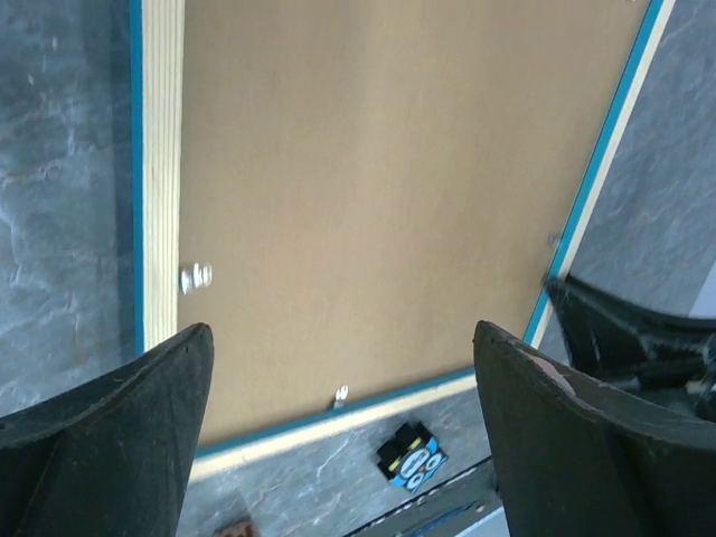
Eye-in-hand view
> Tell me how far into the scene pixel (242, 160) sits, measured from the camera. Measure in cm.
23
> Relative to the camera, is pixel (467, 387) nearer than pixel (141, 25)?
No.
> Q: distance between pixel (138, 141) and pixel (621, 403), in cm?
19
